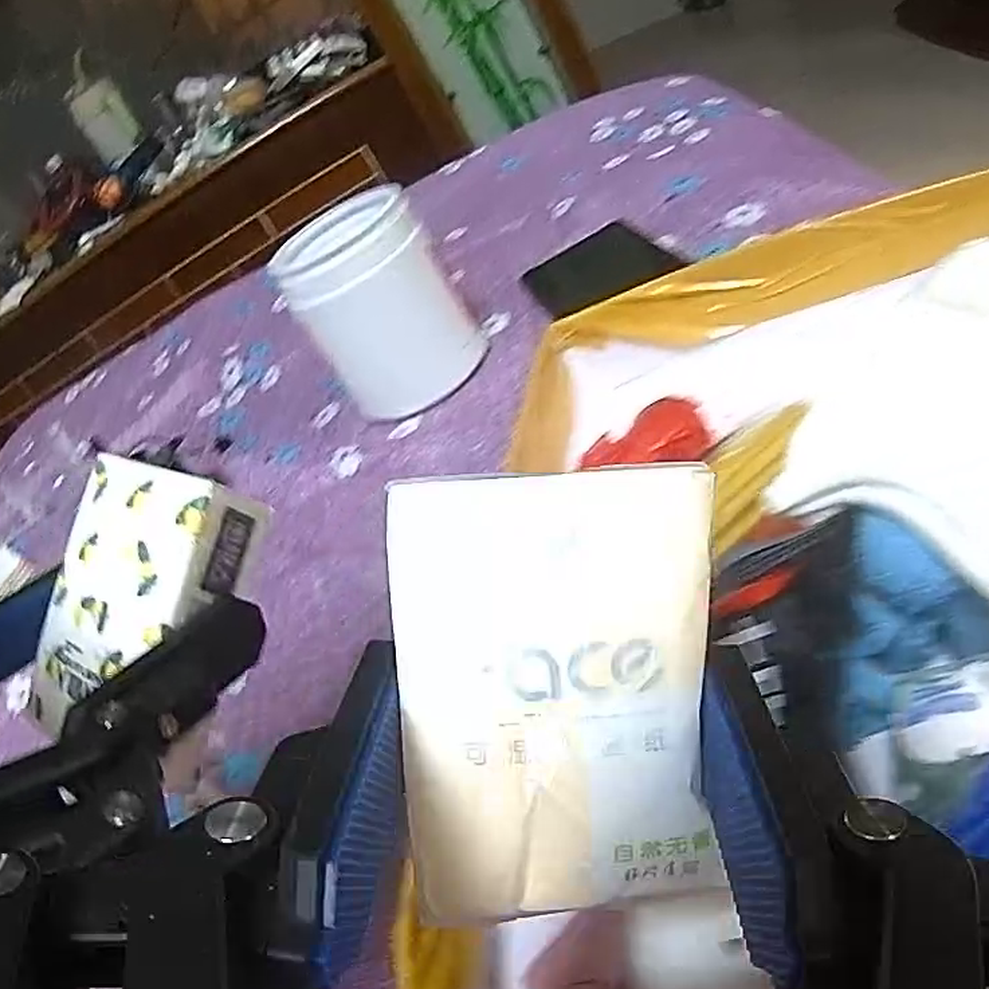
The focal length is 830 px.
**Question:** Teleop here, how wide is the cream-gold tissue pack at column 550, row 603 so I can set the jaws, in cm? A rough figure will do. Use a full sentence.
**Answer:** The breadth of the cream-gold tissue pack at column 550, row 603 is about 4 cm.

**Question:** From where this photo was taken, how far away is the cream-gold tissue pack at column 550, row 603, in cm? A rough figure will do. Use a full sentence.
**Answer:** Looking through the camera, the cream-gold tissue pack at column 550, row 603 is about 11 cm away.

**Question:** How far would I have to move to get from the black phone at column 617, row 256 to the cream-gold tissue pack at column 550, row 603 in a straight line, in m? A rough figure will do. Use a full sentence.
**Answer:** The black phone at column 617, row 256 and the cream-gold tissue pack at column 550, row 603 are 0.40 m apart.

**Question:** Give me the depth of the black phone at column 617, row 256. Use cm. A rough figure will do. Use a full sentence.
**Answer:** The range from the camera to the black phone at column 617, row 256 is 48 cm.

